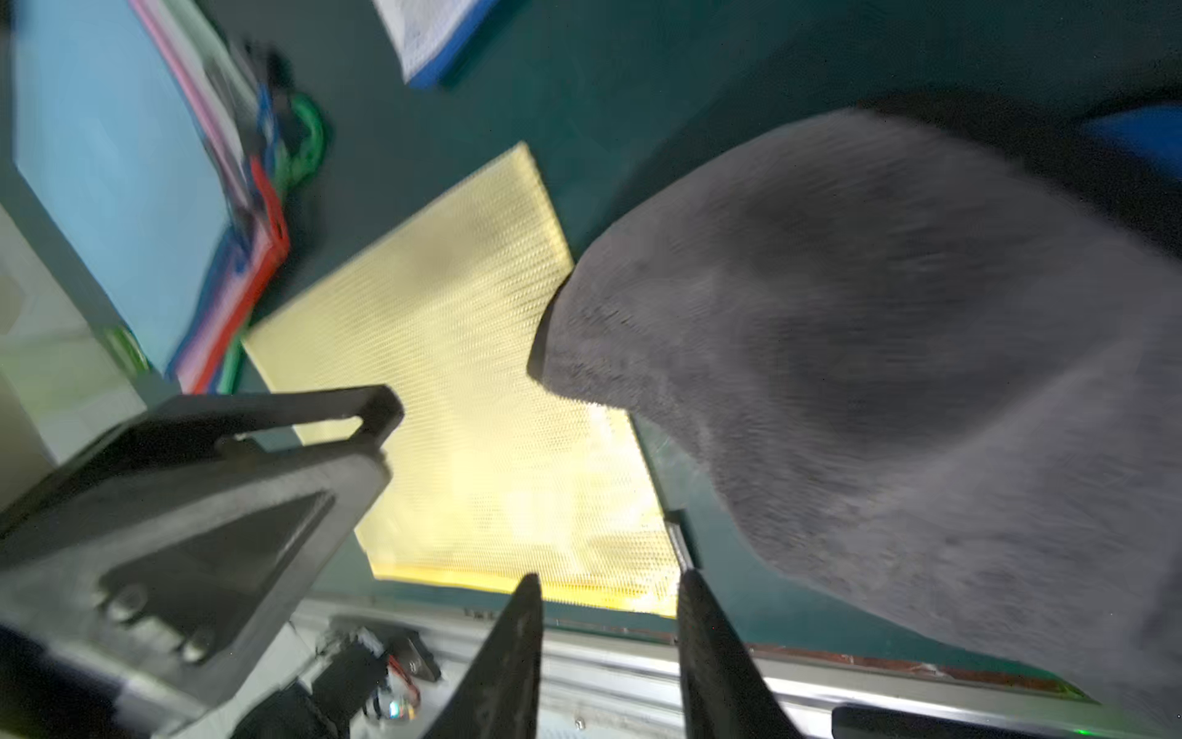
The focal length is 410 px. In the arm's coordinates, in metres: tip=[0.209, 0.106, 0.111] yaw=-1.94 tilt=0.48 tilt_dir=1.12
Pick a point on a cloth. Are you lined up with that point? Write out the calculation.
Cloth: pixel (428, 26)
Where the gripper would land: (719, 394)
Gap right in the picture: about -0.136 m
Gap up in the picture: about 0.135 m
Picture right, in the arm's axes = (cos(yaw), sin(yaw)) = (cos(-1.94), sin(-1.94)) = (-0.361, -0.933)
Picture up, in the arm's axes = (-sin(yaw), cos(yaw)) = (0.933, -0.361)
Move = gap right * picture right + gap up * picture up = -0.136 * (-0.361, -0.933) + 0.135 * (0.933, -0.361) = (0.175, 0.078) m
Goal = tip + move = (0.209, 0.106) + (0.175, 0.078) = (0.384, 0.184) m
Distance to move = sqrt(0.175^2 + 0.078^2) = 0.192 m
Lined up (within 0.02 m)? 0.192 >= 0.02, so no
